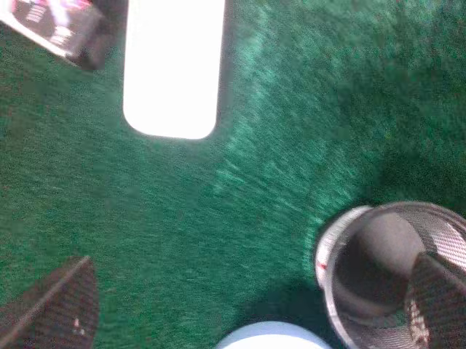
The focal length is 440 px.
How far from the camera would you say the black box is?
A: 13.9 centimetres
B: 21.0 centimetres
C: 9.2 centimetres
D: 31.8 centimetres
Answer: D: 31.8 centimetres
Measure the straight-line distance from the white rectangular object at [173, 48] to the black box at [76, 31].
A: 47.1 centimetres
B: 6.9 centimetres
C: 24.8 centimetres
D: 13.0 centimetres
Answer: B: 6.9 centimetres
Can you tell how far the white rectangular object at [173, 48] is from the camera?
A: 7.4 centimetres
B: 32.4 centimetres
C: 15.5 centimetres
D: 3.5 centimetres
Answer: B: 32.4 centimetres
